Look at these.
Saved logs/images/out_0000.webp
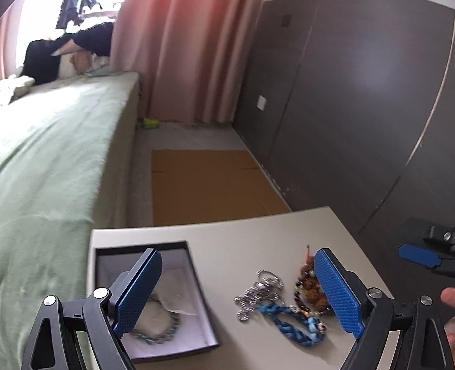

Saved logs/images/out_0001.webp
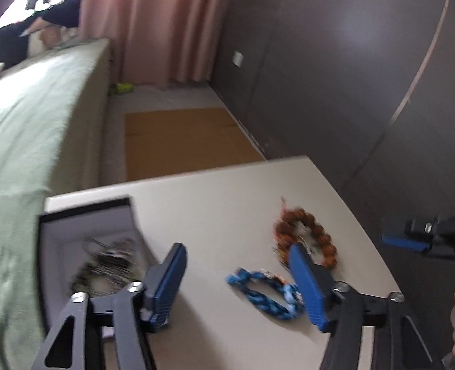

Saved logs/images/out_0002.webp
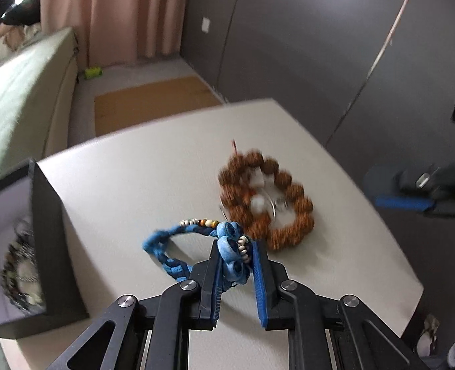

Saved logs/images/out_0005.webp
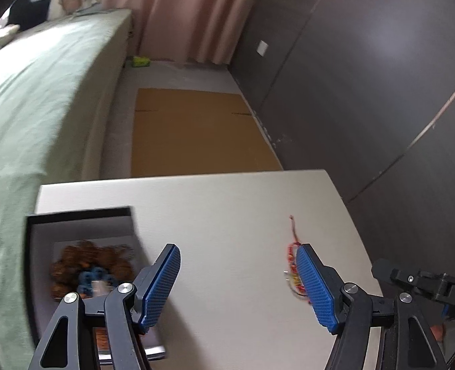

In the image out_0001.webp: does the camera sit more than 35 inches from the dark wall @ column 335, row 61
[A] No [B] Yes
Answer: A
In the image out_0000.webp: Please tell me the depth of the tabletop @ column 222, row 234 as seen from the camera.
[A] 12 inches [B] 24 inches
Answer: A
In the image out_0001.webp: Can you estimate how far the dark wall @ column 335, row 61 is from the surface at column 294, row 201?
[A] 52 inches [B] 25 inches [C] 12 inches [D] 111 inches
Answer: B
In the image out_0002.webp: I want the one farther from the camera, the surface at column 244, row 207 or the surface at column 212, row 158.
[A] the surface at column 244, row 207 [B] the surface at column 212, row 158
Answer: B
